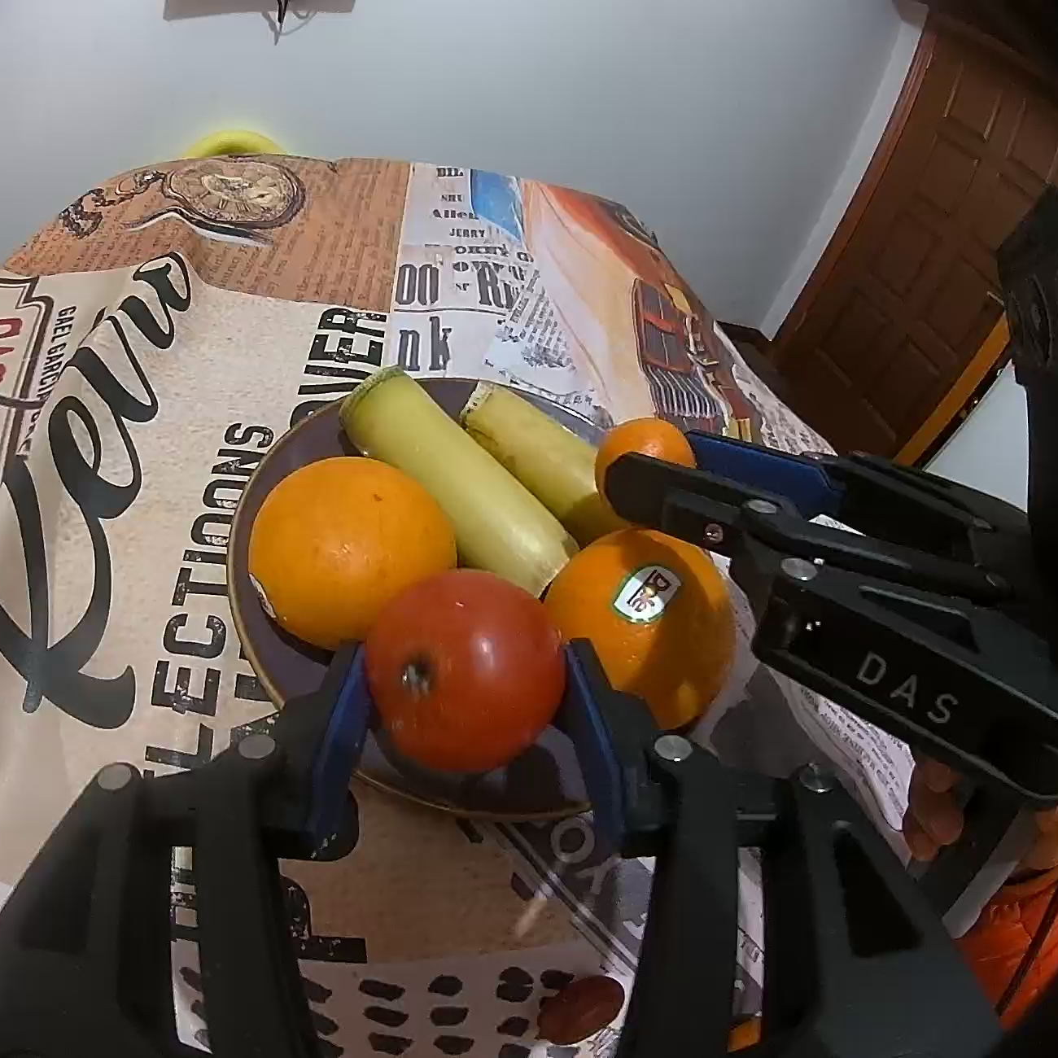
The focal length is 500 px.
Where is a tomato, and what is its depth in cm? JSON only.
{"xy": [461, 655], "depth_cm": 9.7}
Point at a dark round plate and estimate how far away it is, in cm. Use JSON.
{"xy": [539, 784], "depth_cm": 13.6}
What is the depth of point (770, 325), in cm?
180.1
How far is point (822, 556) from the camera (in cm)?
8.0
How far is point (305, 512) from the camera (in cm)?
13.2
